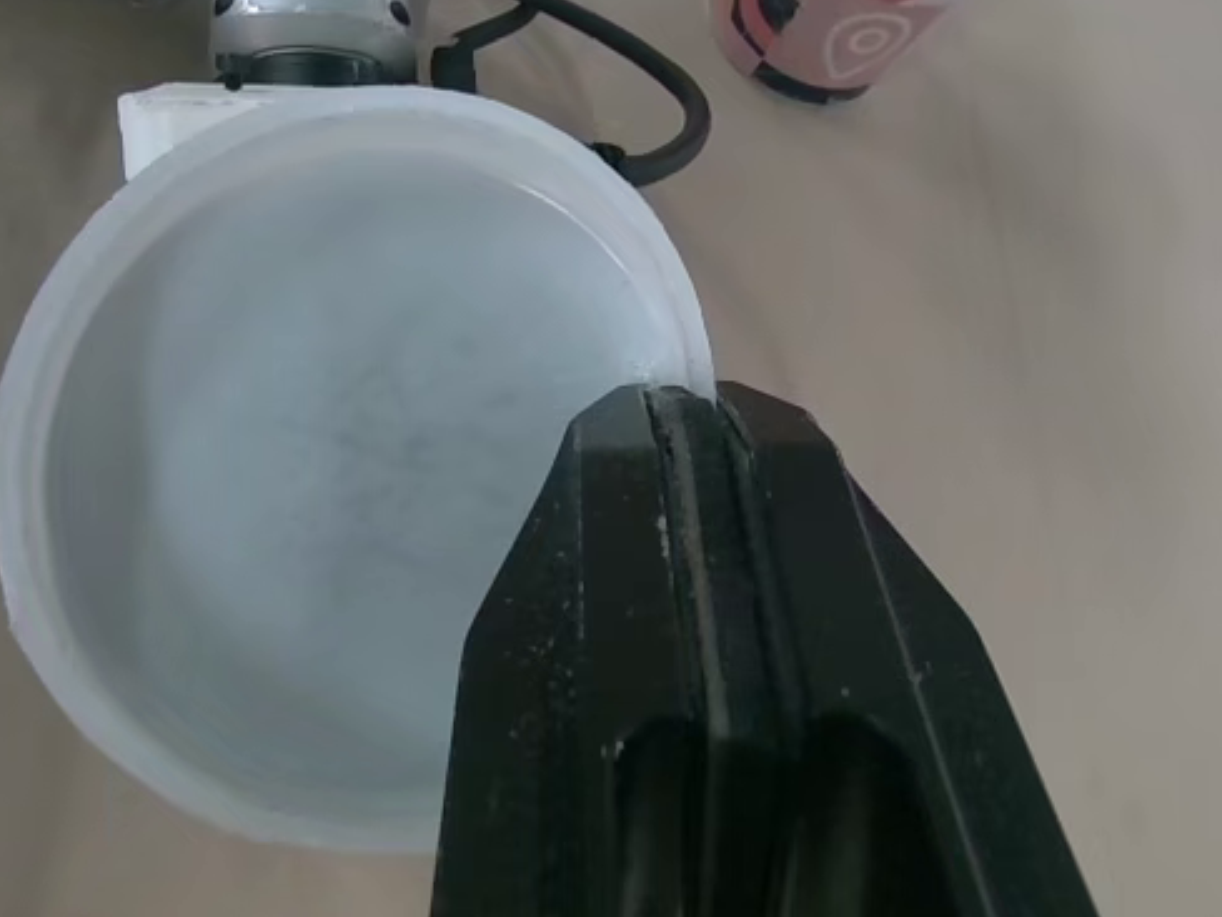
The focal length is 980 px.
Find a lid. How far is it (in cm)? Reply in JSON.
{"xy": [344, 472], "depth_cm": 10.0}
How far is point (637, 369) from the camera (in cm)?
10.0
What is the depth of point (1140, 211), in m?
0.33
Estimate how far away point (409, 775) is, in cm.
9.3
